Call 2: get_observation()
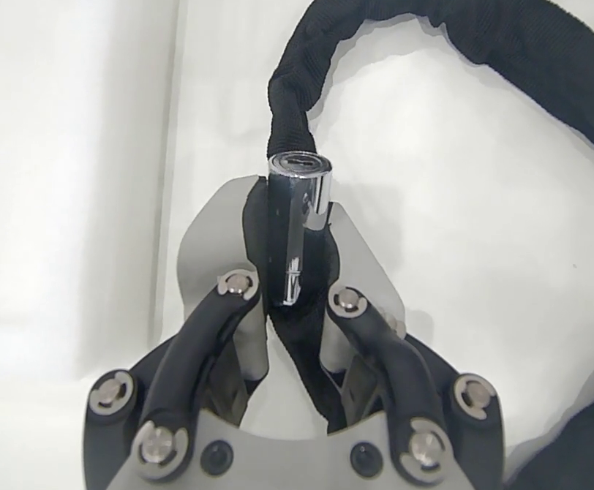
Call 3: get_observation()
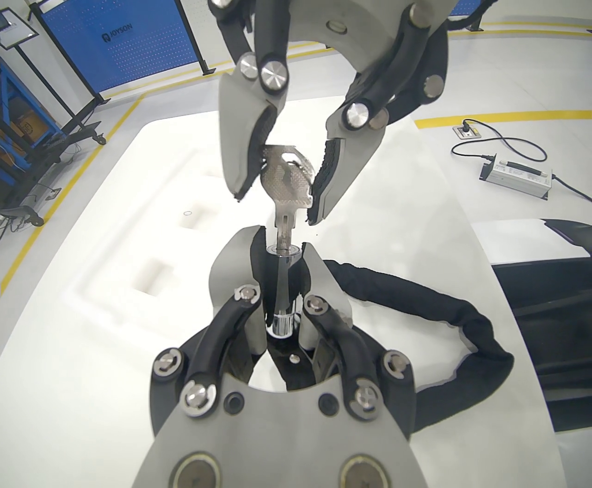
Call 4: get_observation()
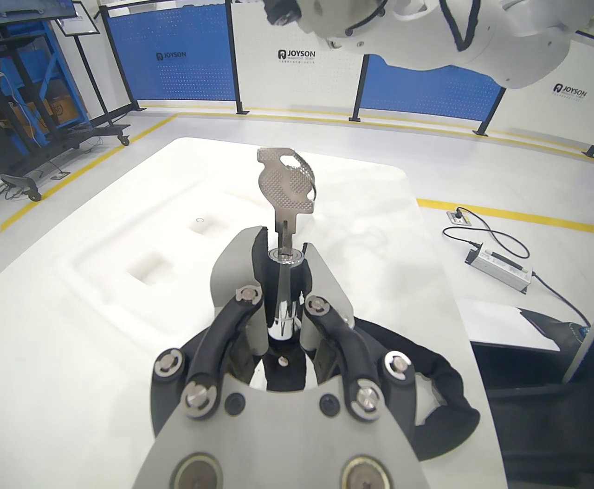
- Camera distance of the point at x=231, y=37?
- About 232.5 cm from the camera.
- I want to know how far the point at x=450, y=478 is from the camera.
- About 15.5 cm from the camera.
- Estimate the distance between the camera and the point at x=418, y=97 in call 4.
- I'd say 241.6 cm.
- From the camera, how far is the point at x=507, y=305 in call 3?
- Roughly 20.4 cm.
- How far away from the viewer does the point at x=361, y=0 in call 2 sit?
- Estimated at 12.7 cm.
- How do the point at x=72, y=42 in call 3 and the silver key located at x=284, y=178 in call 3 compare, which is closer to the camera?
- Pretty sure it's the silver key located at x=284, y=178 in call 3.
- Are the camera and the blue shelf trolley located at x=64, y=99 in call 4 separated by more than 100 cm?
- Yep
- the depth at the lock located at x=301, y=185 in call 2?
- It's about 9.9 cm away.
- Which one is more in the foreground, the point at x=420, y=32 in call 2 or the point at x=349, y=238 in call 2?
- That's the point at x=349, y=238 in call 2.
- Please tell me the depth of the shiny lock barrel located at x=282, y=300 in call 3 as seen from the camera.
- I'd say 11.2 cm.
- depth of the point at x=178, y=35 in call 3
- It's roughly 224.0 cm from the lens.
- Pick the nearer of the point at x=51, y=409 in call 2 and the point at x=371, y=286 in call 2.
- The point at x=371, y=286 in call 2 is closer to the camera.
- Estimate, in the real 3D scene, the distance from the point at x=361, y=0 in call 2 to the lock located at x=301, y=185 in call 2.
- Just about 8.7 cm.
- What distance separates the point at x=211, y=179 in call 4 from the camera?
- 38.3 cm or so.
